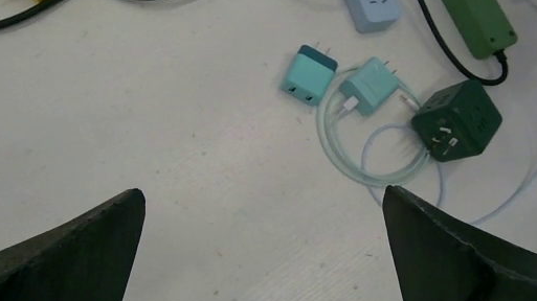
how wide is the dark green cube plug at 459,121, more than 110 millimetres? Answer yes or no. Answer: No
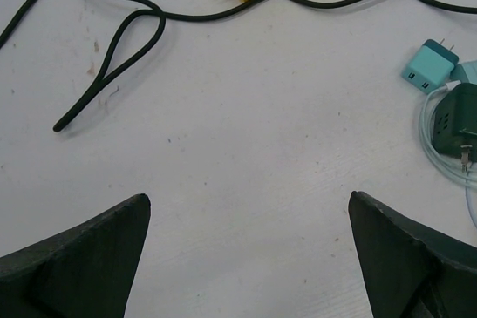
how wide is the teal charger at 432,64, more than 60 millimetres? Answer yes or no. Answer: No
